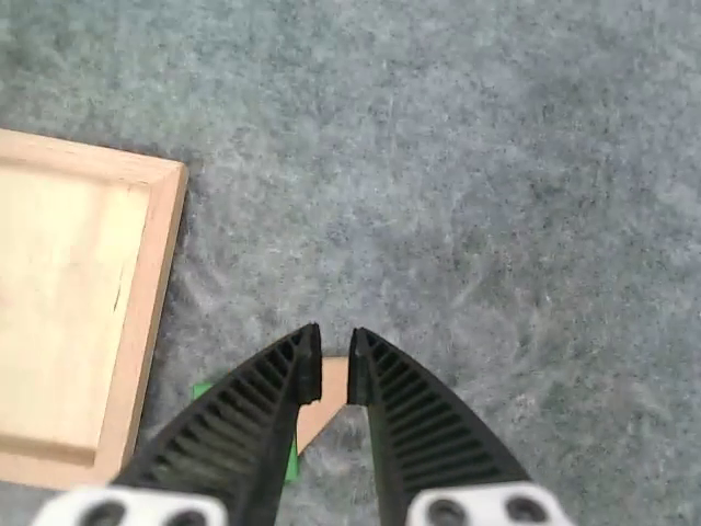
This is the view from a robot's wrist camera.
Compute the depth of the point at column 504, row 16 in camera coordinates.
Options: 38.6 cm | 72.3 cm | 20.6 cm | 135.5 cm
Answer:
20.6 cm
What distance is the tan triangle near column 330, row 384 from the camera at?
Options: 18.4 cm | 11.0 cm
Answer:
18.4 cm
Q: distance between the tan triangle near column 330, row 384 and the point at column 223, row 96?
Options: 6.1 cm | 23.3 cm | 11.9 cm
Answer:
11.9 cm
Do you think the point at column 216, row 446 or the point at column 611, row 94 is closer to the camera?
Options: the point at column 611, row 94 | the point at column 216, row 446
Answer:
the point at column 216, row 446
How distant is the point at column 609, row 290 from the point at column 611, row 94?
Options: 4.1 cm | 8.2 cm
Answer:
8.2 cm
Let me know the depth of the point at column 609, row 290.
Options: 20.0 cm | 43.1 cm | 4.3 cm | 9.3 cm
Answer:
20.0 cm
Tell me how far into the scene the point at column 185, row 141 sits, measured from the camera.
Options: 19.3 cm | 42.3 cm
Answer:
19.3 cm
